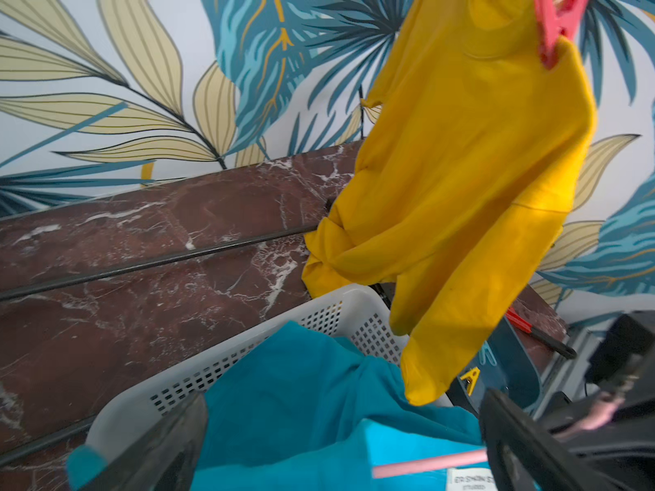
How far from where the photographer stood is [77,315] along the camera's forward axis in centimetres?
40.6

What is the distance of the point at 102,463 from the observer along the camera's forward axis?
211 mm

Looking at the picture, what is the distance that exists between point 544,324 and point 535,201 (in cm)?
61.5

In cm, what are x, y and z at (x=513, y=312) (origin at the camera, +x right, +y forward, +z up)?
(40.6, 57.5, -13.7)

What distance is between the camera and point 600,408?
120 mm

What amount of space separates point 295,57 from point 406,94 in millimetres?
324

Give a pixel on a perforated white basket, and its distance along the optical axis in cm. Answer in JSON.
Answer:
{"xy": [248, 352], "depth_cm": 32.4}

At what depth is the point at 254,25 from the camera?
485 mm

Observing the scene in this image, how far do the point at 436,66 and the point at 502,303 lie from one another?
249 mm

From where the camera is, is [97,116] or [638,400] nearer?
[638,400]

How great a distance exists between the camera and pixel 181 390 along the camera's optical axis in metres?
0.320

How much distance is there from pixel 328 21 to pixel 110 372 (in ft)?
2.190

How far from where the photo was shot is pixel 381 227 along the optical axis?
0.392 metres

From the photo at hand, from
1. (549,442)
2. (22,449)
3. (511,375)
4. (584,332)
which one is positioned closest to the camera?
(549,442)

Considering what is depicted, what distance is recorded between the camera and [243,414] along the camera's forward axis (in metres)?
0.303

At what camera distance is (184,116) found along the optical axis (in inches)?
20.65

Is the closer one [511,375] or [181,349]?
[181,349]

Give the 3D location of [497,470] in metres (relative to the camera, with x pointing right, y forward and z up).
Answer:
(0.053, 0.082, -0.065)
